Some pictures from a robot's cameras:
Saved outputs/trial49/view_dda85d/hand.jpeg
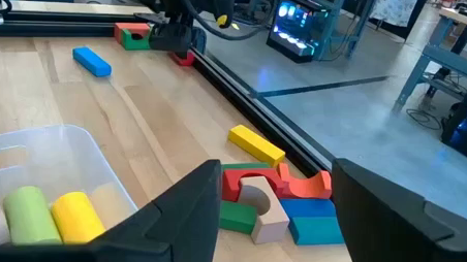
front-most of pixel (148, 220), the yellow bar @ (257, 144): pixel (148, 220)
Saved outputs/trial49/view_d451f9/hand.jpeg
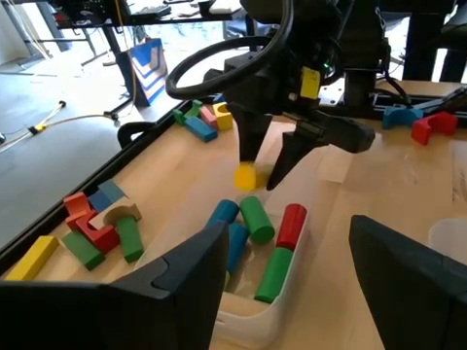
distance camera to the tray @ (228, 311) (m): 0.31
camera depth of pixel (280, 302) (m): 0.31
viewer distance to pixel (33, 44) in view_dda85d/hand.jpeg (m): 0.56
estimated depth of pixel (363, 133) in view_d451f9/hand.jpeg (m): 0.26
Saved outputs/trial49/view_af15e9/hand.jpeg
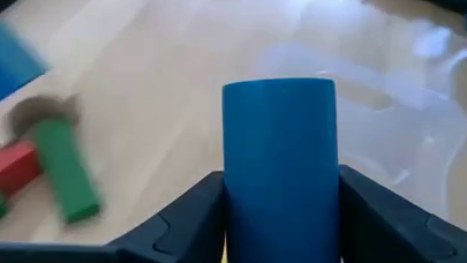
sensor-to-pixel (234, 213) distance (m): 0.09
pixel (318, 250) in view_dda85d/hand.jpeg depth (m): 0.33
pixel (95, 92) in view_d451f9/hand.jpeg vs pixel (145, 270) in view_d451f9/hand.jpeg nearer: pixel (145, 270) in view_d451f9/hand.jpeg
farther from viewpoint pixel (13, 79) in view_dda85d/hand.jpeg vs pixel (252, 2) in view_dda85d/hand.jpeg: pixel (252, 2) in view_dda85d/hand.jpeg
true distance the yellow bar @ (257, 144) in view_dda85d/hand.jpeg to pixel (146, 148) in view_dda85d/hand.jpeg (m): 0.14
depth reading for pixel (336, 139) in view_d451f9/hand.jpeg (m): 0.27
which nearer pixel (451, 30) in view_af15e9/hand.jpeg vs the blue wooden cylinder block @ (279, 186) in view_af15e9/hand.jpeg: blue wooden cylinder block @ (279, 186) in view_af15e9/hand.jpeg
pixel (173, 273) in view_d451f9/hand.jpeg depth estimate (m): 0.07
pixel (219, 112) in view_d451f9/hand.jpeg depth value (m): 0.65
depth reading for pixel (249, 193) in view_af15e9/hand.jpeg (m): 0.09
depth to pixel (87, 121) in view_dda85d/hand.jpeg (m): 0.42
